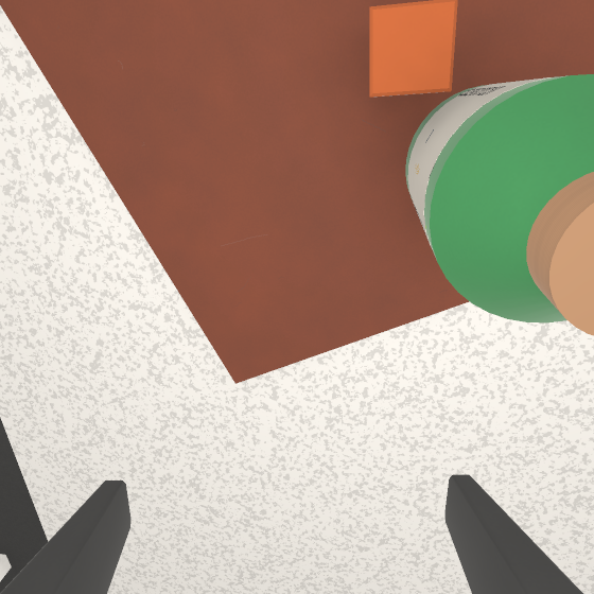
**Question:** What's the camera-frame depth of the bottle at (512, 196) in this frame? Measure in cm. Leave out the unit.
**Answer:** 9.5

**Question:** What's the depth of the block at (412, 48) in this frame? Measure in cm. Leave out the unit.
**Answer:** 14.2

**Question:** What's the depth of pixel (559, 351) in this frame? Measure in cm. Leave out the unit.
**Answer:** 22.2

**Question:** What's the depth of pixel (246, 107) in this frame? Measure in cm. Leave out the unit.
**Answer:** 19.6

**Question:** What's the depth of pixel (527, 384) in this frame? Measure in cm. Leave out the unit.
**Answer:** 23.2

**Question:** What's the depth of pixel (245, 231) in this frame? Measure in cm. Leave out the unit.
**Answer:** 22.0

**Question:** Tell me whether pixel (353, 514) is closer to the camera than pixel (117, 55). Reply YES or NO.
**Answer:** NO.

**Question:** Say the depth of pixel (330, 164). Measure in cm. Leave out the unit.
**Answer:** 20.1

